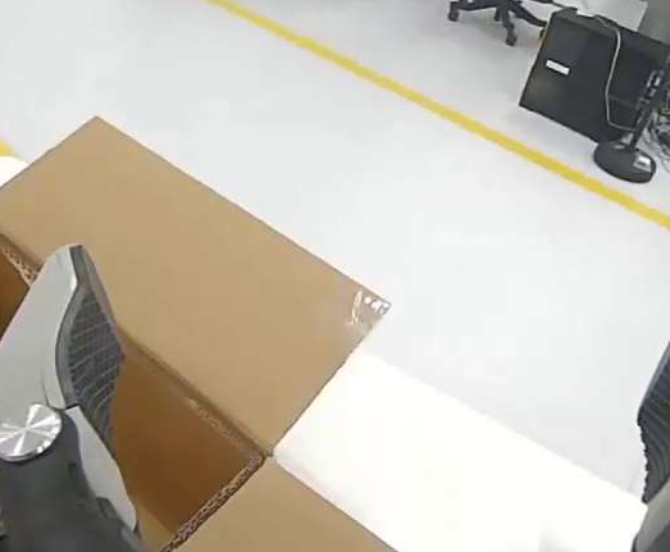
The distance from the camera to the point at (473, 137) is 7.4 ft.
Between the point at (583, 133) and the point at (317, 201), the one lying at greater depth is the point at (583, 133).
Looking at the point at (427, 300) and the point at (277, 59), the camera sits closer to the point at (427, 300).
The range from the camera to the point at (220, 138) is 6.4 ft.
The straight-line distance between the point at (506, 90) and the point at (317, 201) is 4.1 ft.
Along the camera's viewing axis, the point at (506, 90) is 8.6 ft out.
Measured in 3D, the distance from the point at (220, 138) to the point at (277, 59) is 2.1 ft.
